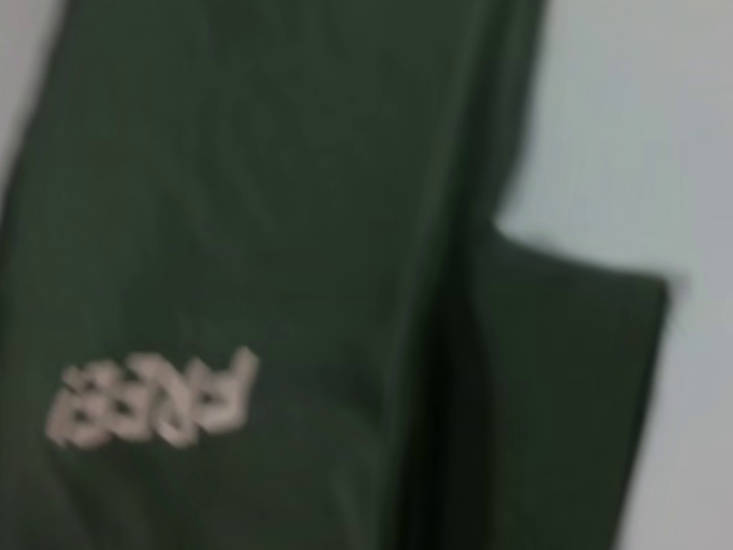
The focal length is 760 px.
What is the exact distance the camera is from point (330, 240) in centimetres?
44.2

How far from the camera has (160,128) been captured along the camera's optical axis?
1.958 ft

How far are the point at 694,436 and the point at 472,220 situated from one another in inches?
5.92

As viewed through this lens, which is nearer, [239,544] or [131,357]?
[239,544]

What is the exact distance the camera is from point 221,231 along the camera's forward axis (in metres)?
0.505

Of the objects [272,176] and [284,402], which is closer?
[284,402]

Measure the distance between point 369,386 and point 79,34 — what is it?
0.536 m

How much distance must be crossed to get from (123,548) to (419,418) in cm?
21.2

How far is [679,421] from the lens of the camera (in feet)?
0.972

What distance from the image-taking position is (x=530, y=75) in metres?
0.401

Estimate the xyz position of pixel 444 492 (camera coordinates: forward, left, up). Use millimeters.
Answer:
(338, -35, -97)

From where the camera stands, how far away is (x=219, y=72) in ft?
1.899

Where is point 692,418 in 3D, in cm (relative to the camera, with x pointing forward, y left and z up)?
(29.4, -12.6, -5.6)

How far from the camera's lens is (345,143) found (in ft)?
1.533

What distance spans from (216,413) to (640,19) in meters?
0.308

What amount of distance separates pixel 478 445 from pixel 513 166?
14.3 cm

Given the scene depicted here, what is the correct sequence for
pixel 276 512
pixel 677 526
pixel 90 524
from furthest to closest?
pixel 90 524
pixel 276 512
pixel 677 526

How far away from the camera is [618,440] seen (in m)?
0.307

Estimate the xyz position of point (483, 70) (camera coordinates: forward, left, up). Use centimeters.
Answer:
(41.9, -6.4, 11.2)

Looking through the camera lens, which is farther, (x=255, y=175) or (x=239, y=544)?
(x=255, y=175)

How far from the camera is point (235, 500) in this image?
0.408m

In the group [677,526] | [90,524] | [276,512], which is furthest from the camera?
[90,524]

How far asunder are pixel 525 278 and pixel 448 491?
10.4 centimetres
